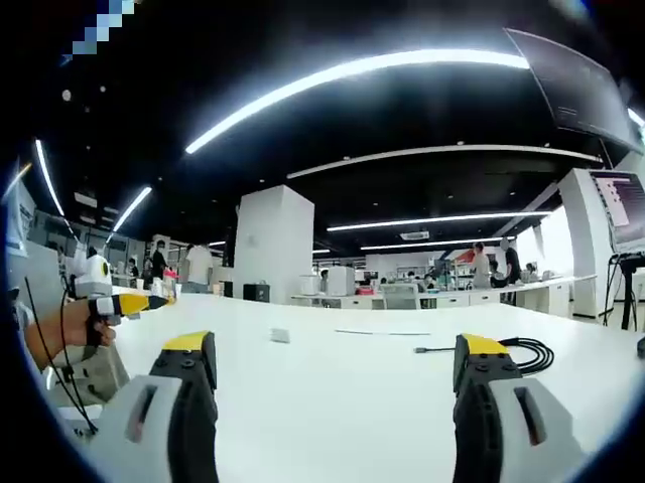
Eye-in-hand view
nearer to lens (the surface at (x=204, y=91) / the surface at (x=244, y=130))	the surface at (x=204, y=91)
closest to lens, the surface at (x=306, y=327) or the surface at (x=242, y=249)	the surface at (x=306, y=327)
d(the surface at (x=306, y=327), the surface at (x=204, y=91))	2.5 meters
Distance (the surface at (x=394, y=272), the surface at (x=324, y=110))	4.2 meters
the surface at (x=324, y=110) distance to camera	2.1 meters
